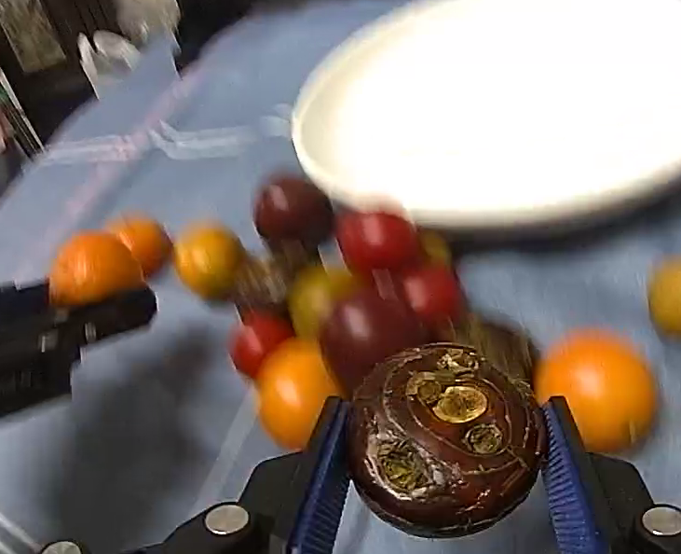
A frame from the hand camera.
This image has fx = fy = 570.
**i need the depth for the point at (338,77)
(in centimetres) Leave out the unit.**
36

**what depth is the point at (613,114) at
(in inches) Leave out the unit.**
11

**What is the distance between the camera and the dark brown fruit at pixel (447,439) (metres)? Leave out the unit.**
0.10

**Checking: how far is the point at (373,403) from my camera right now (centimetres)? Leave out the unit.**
11

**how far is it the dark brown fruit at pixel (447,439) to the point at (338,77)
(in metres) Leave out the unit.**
0.30

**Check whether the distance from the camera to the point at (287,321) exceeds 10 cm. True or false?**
true

